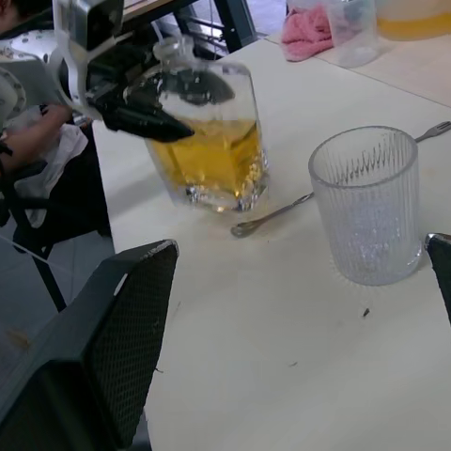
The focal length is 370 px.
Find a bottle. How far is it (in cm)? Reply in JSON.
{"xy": [206, 178], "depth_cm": 32.7}
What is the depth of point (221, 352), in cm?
26.3
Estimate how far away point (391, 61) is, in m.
0.532
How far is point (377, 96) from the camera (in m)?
0.471
